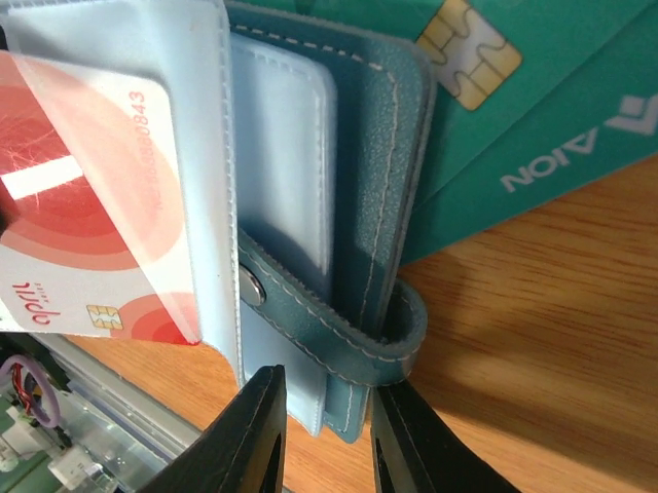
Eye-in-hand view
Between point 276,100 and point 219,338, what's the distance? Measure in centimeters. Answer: 5.8
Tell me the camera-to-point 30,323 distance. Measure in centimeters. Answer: 11.5
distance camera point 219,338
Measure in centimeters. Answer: 9.1
